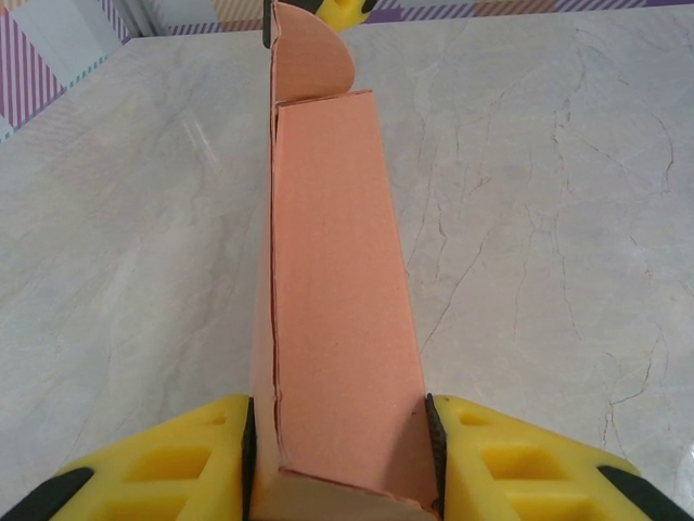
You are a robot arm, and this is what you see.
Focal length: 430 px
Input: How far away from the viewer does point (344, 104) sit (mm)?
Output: 160
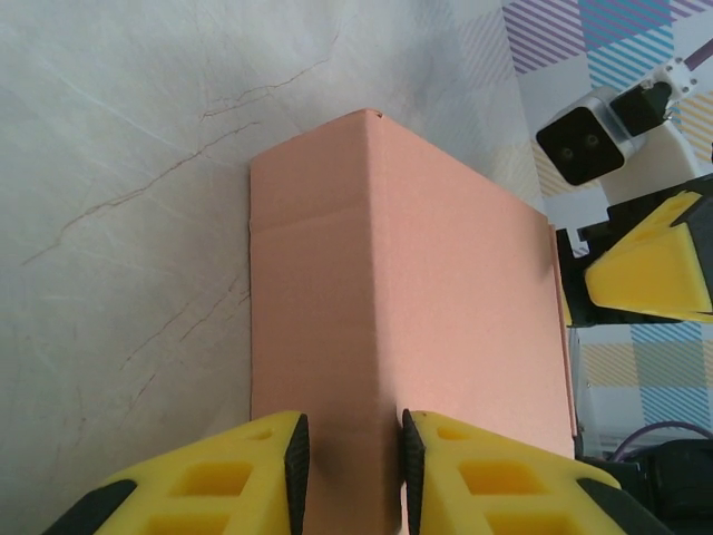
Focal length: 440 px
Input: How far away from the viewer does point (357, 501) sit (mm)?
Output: 88
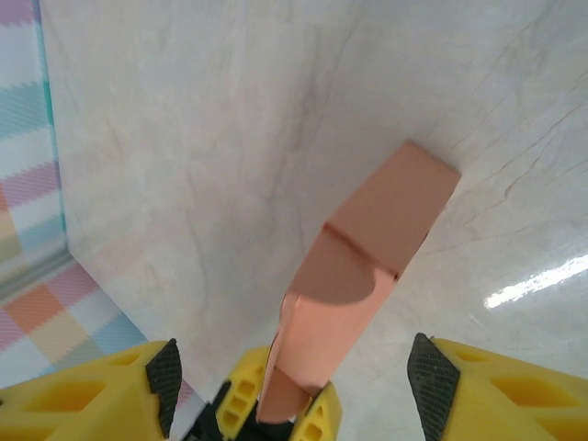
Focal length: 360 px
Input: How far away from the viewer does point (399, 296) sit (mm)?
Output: 296
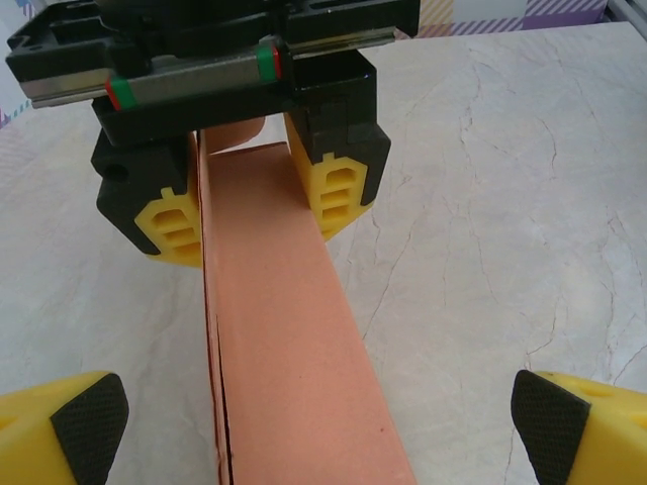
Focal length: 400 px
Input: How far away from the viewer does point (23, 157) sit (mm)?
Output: 419
